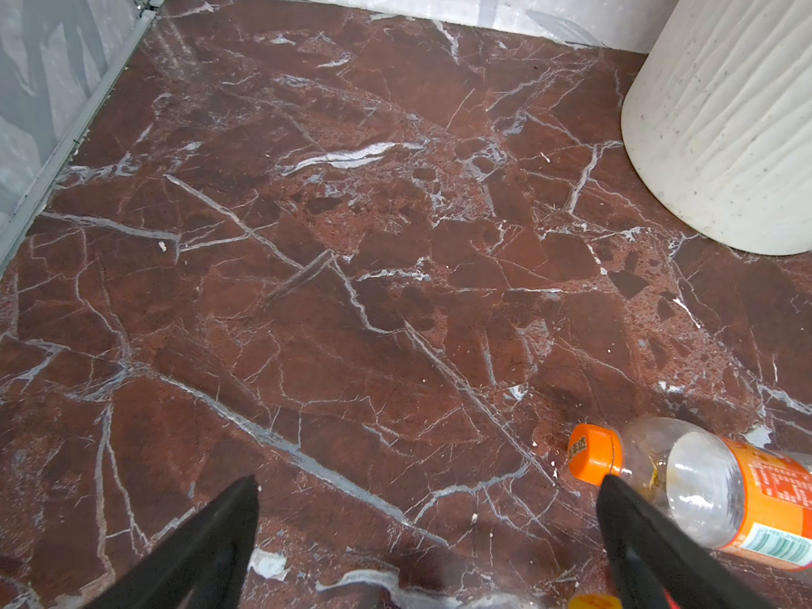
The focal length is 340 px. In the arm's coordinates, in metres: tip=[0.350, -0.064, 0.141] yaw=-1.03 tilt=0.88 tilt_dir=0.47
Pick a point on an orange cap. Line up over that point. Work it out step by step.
Orange cap: at (596, 455)
Going straight down, the gripper lands at: (406, 479)
Offset right in the picture ~ 0.103 m
Offset up in the picture ~ 0.012 m
Picture right, in the arm's axes = (cos(yaw), sin(yaw)) = (cos(-1.03), sin(-1.03)) = (0.515, -0.857)
Picture up, in the arm's axes = (-sin(yaw), cos(yaw)) = (0.857, 0.515)
Move = offset right * picture right + offset up * picture up = 0.103 * (0.515, -0.857) + 0.012 * (0.857, 0.515) = (0.063, -0.082) m
New position = tip + move = (0.350, -0.064) + (0.063, -0.082) = (0.413, -0.146) m
Distance to move = sqrt(0.063**2 + (-0.082)**2) = 0.103 m
Lined up already (within 0.02 m)? 0.103 >= 0.02, so no
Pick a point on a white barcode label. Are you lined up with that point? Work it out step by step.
White barcode label: at (771, 542)
Going straight down, the gripper lands at: (406, 479)
Offset right in the picture ~ 0.179 m
Offset up in the picture ~ -0.026 m
Picture right, in the arm's axes = (cos(yaw), sin(yaw)) = (cos(-1.03), sin(-1.03)) = (0.515, -0.857)
Picture up, in the arm's axes = (-sin(yaw), cos(yaw)) = (0.857, 0.515)
Move = offset right * picture right + offset up * picture up = 0.179 * (0.515, -0.857) + (-0.026) * (0.857, 0.515) = (0.070, -0.167) m
New position = tip + move = (0.350, -0.064) + (0.070, -0.167) = (0.420, -0.231) m
Distance to move = sqrt(0.070**2 + (-0.167)**2) = 0.181 m
Lined up (within 0.02 m)? 0.181 >= 0.02, so no
